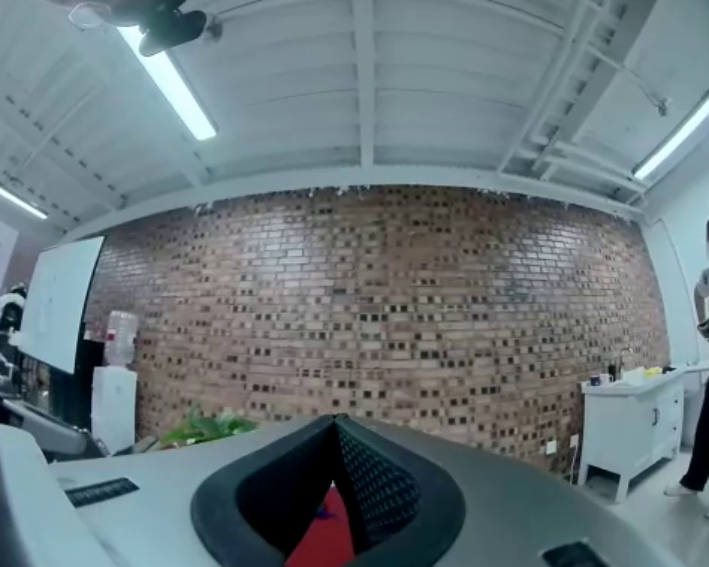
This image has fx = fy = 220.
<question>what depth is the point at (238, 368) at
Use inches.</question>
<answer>The point at (238, 368) sits about 59.9 inches away.</answer>
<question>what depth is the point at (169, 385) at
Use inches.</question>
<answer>The point at (169, 385) sits about 57.4 inches away.</answer>
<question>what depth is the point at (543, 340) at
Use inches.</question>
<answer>The point at (543, 340) sits about 60.4 inches away.</answer>
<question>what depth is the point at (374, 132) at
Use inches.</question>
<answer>The point at (374, 132) sits about 79.7 inches away.</answer>
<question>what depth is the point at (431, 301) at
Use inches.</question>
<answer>The point at (431, 301) sits about 65.6 inches away.</answer>
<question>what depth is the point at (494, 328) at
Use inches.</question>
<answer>The point at (494, 328) sits about 62.3 inches away.</answer>
